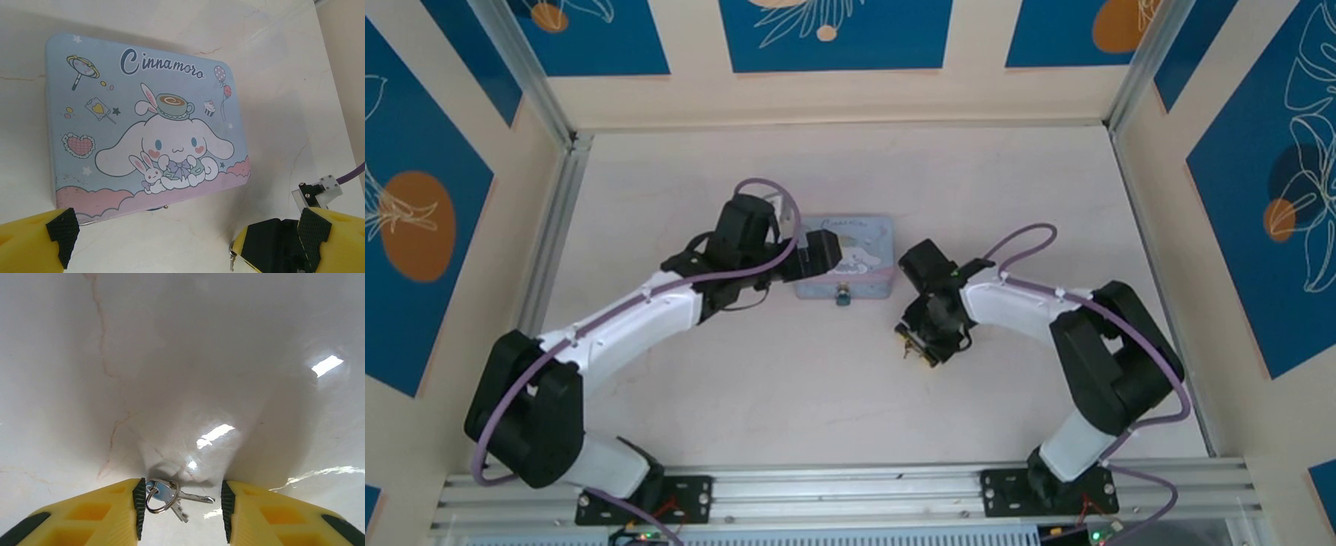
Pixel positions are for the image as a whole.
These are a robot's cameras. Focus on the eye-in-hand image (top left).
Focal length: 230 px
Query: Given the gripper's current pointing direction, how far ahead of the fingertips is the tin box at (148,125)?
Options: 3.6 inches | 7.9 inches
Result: 3.6 inches
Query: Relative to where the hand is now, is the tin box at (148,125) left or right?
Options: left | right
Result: left
